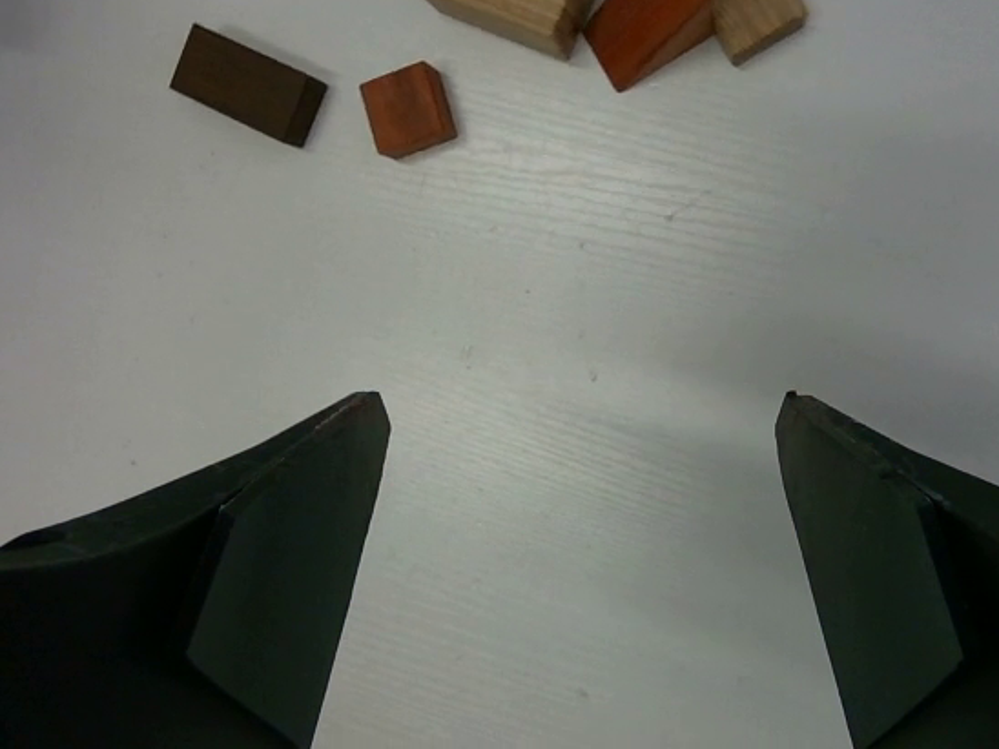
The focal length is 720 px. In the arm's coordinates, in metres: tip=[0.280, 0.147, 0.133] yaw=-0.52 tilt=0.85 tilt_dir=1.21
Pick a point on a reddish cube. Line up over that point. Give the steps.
Reddish cube: pixel (407, 110)
Where the gripper would land: (645, 354)
Gap right in the image ≈ -0.091 m
Gap up in the image ≈ 0.096 m
Image right, in the arm's axes = (cos(yaw), sin(yaw)) = (cos(-0.52), sin(-0.52)) = (0.868, -0.497)
Image up, in the arm's axes = (-sin(yaw), cos(yaw)) = (0.497, 0.868)
Move = gap right · image right + gap up · image up = -0.091 · (0.868, -0.497) + 0.096 · (0.497, 0.868) = (-0.031, 0.129) m
Target = tip + move = (0.280, 0.147) + (-0.031, 0.129) = (0.249, 0.276) m
Length of the move = √((-0.031)² + 0.129²) = 0.133 m
Already lined up (within 0.02 m)? 0.133 ≥ 0.02, so no
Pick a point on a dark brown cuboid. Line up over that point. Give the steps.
Dark brown cuboid: pixel (248, 86)
Where the gripper would land: (645, 354)
Gap right in the image ≈ -0.159 m
Gap up in the image ≈ 0.109 m
Image right, in the arm's axes = (cos(yaw), sin(yaw)) = (cos(-0.52), sin(-0.52)) = (0.868, -0.497)
Image up, in the arm's axes = (-sin(yaw), cos(yaw)) = (0.497, 0.868)
Move = gap right · image right + gap up · image up = -0.159 · (0.868, -0.497) + 0.109 · (0.497, 0.868) = (-0.084, 0.174) m
Target = tip + move = (0.280, 0.147) + (-0.084, 0.174) = (0.196, 0.321) m
Length of the move = √((-0.084)² + 0.174²) = 0.193 m
Already lined up (within 0.02 m)? 0.193 ≥ 0.02, so no
